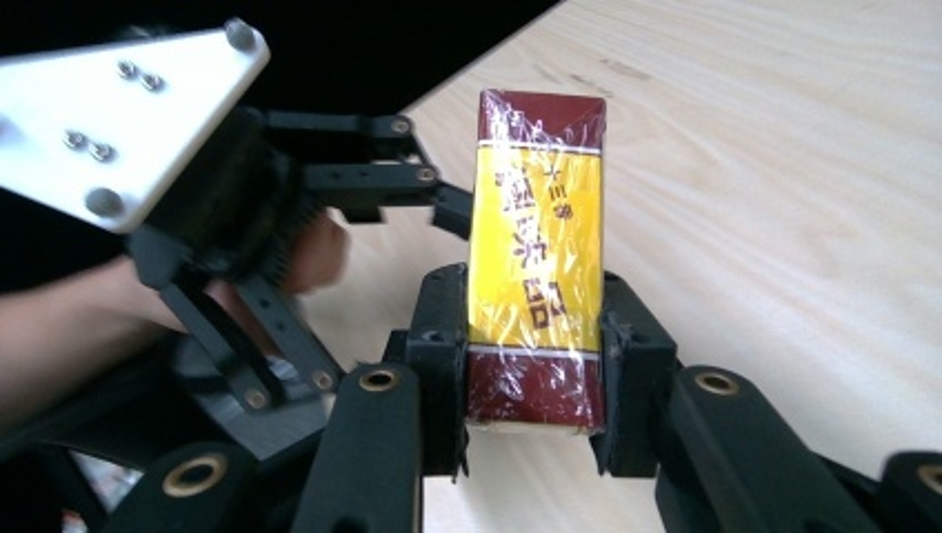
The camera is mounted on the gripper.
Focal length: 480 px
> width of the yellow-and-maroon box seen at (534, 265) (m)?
0.023
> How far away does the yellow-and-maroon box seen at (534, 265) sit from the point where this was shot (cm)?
8.6
